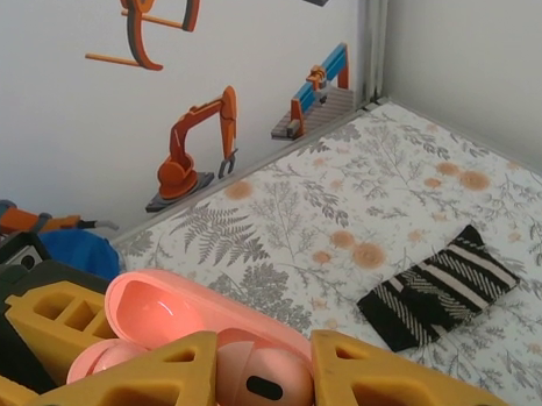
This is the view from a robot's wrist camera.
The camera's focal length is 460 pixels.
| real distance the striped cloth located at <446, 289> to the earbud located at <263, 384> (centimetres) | 46.3 |
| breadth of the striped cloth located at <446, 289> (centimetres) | 8.2 |
